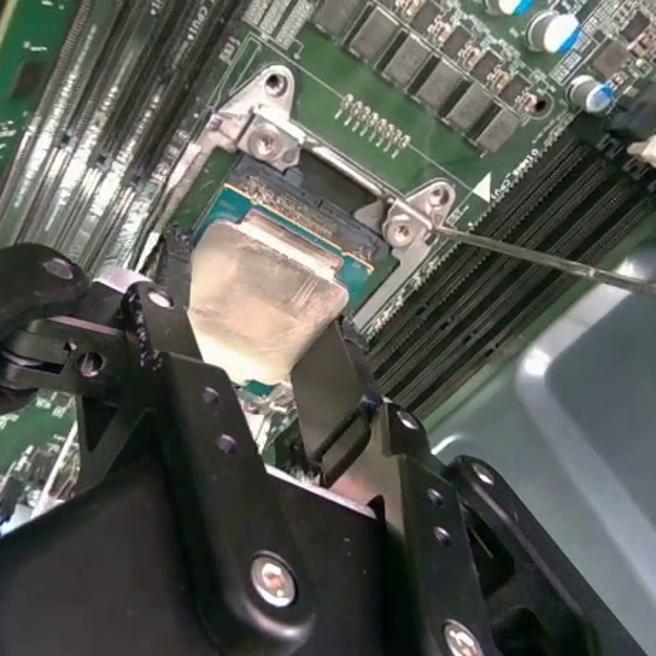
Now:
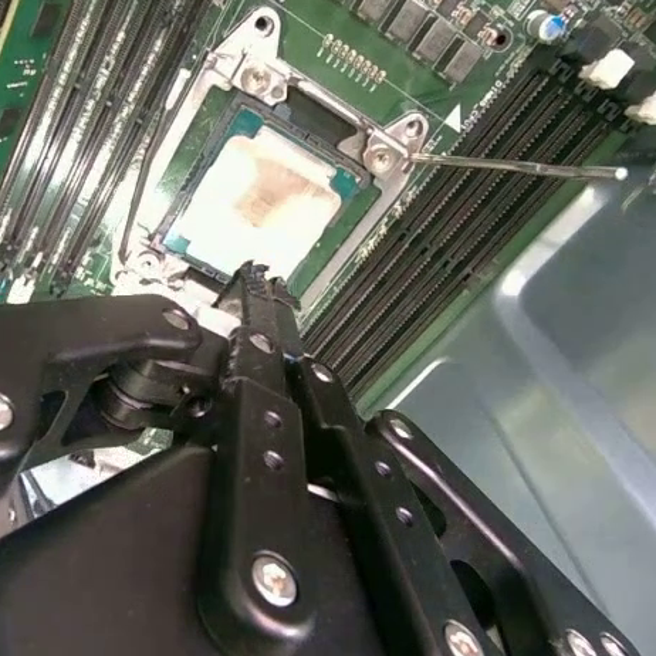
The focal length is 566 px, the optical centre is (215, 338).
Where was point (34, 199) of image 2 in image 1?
hidden
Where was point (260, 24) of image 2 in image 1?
[272, 83]
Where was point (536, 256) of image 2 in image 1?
[564, 333]
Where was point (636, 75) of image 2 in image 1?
out of view
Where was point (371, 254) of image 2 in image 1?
[385, 326]
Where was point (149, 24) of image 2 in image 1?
[146, 79]
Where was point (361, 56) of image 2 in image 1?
[383, 119]
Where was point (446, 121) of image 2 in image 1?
[475, 190]
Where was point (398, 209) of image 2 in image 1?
[417, 280]
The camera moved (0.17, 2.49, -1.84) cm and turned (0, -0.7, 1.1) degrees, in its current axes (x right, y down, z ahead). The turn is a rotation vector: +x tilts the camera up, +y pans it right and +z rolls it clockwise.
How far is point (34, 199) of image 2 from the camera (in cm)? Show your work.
Same point in image 1: hidden, so can't triangulate
Depth by eye ~ 18.6 cm
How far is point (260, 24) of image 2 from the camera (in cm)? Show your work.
Same point in image 1: (272, 83)
Lens distortion: small
With the camera's turn undone = (272, 83) rotated by (0, 0.7, -1.1) degrees = (274, 82)
Parallax in y = 82 - 24 = 58 px
Pixels from centre = 82 - 338 = -256 px
Depth = (focal length * move down - pixels from centre * move ahead) / parallax = (566 * 2.49 - (-256) * (-1.84)) / 58 = (1409.34 - 471.04) / 58 = 938.3 / 58 = 16.2 cm
